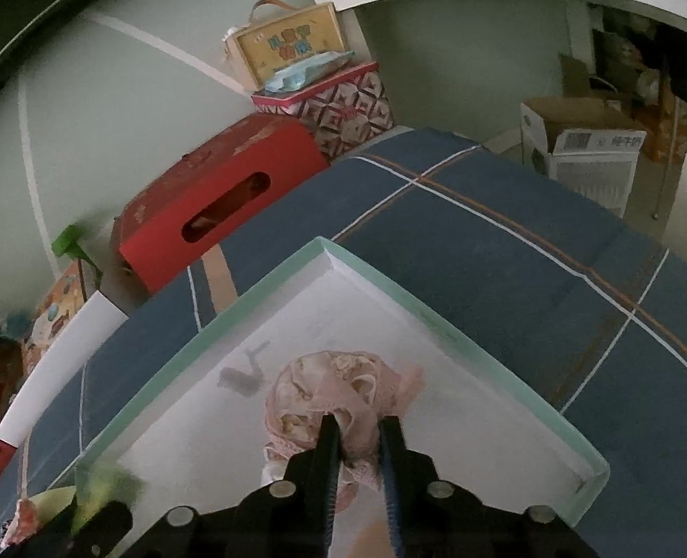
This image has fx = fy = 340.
| sensor-to-surface at <314, 543> distance (centimetres) | 5.6 |
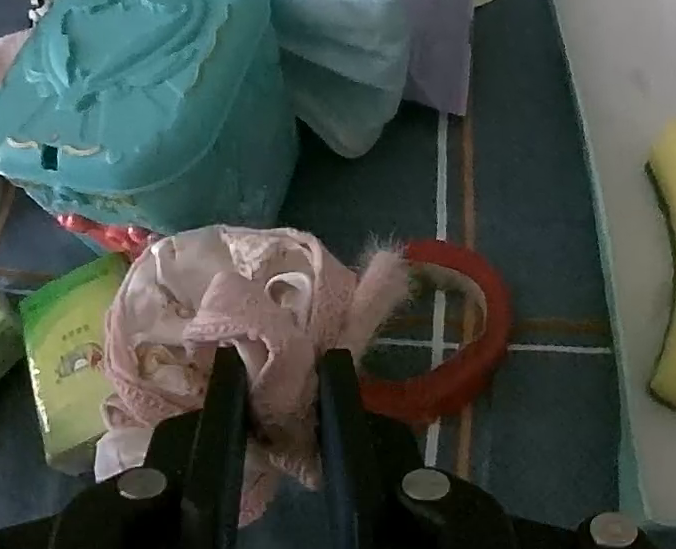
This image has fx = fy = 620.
| sensor-to-surface at <658, 296> distance (centimetres) | 17.9 |
